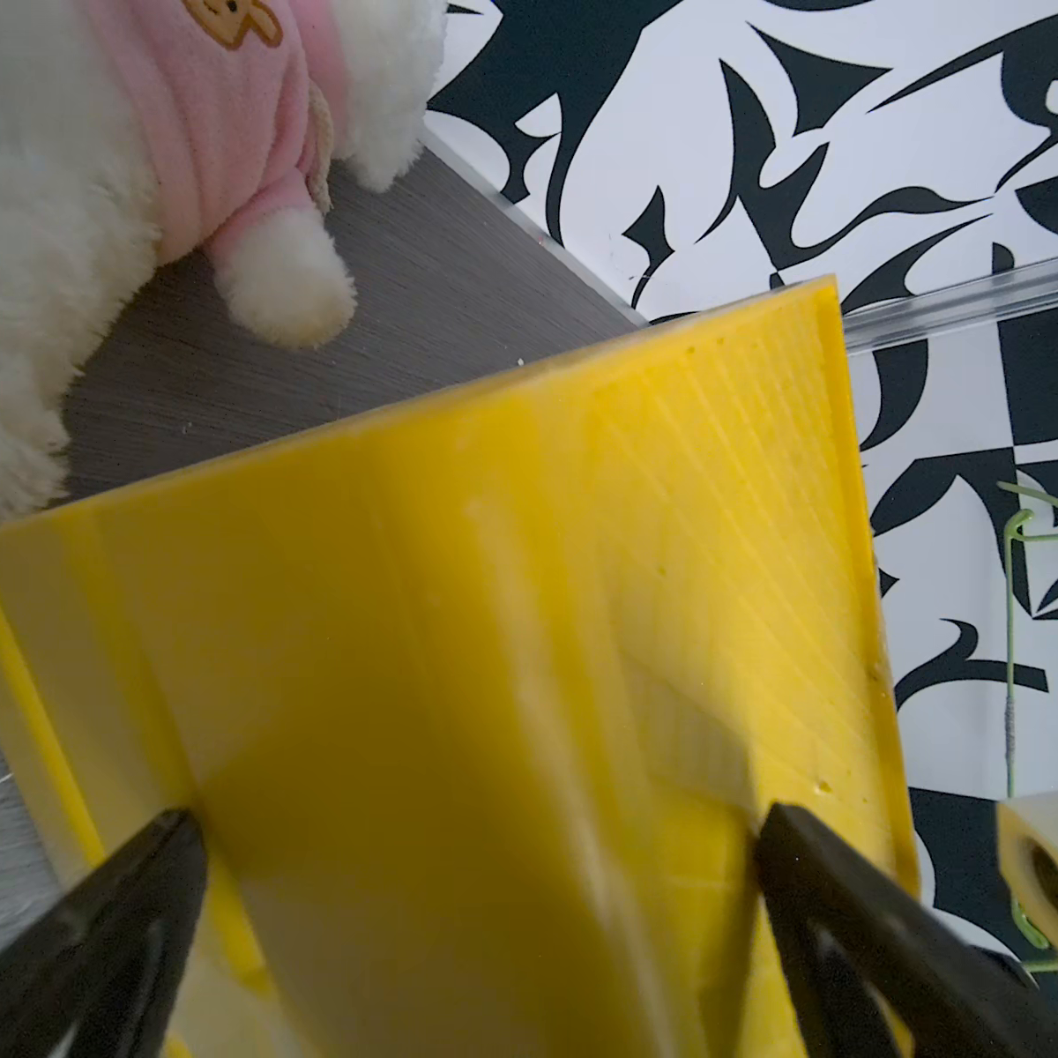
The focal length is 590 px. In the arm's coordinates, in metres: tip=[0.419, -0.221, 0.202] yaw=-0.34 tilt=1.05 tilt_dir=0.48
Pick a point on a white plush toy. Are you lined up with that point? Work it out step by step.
White plush toy: pixel (104, 134)
Where the gripper would land if lowered vertically: (470, 843)
Gap right in the image ≈ -0.039 m
Gap up in the image ≈ 0.156 m
Image right, in the arm's axes = (cos(yaw), sin(yaw)) = (cos(-0.34), sin(-0.34)) = (0.943, -0.333)
Image up, in the arm's axes = (-sin(yaw), cos(yaw)) = (0.333, 0.943)
Move = gap right × image right + gap up × image up = -0.039 × (0.943, -0.333) + 0.156 × (0.333, 0.943) = (0.015, 0.160) m
New position = tip + move = (0.419, -0.221) + (0.015, 0.160) = (0.434, -0.061) m
Length of the move = √(0.015² + 0.160²) = 0.161 m
Lined up (within 0.02 m)? 0.161 ≥ 0.02, so no
